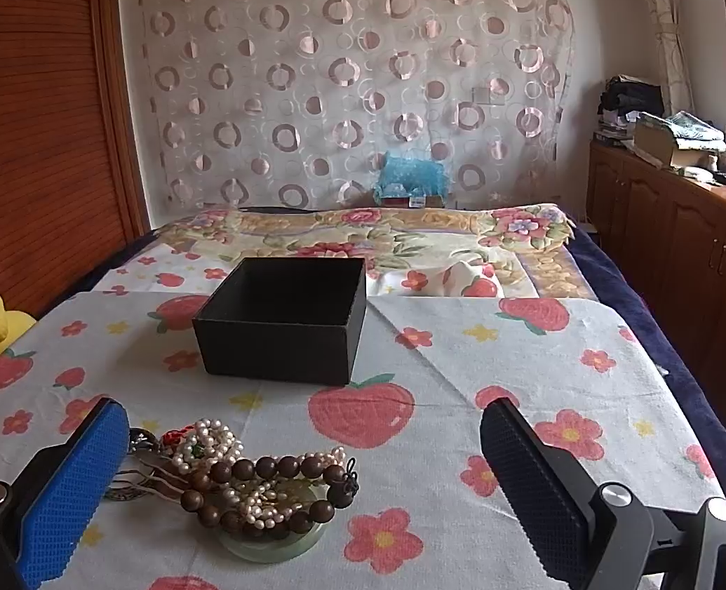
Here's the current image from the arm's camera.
[request] Taking depth into account, what's the distance between the spot at pixel (477, 51) and the spot at pixel (153, 459)?
[reply] 2141 mm
[request] depth of the spot at pixel (477, 51) relative to the spot at pixel (153, 459), how much more
[reply] 1549 mm
[request] Depth estimate for the spot at pixel (458, 328), please.
[reply] 407 mm
[request] Estimate the distance between the camera and the spot at pixel (88, 439).
[reply] 79 mm
[request] Range to the spot at pixel (232, 347)?
[reply] 334 mm
[request] Give the depth of the spot at pixel (210, 221) relative to the camera.
[reply] 1474 mm
